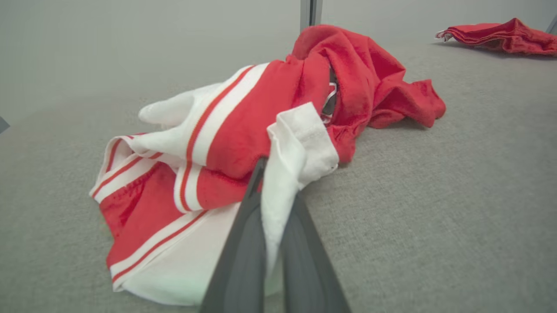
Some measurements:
At what distance from the camera does the surface at (464, 16) appear, in mm?
Answer:
710 millimeters
What distance is the surface at (418, 258) from the camera at, in mm?
Answer:
131 millimeters
Give the 3D distance separating the surface at (400, 287) and the surface at (498, 231). I need it in mm.
Answer:
85 millimeters
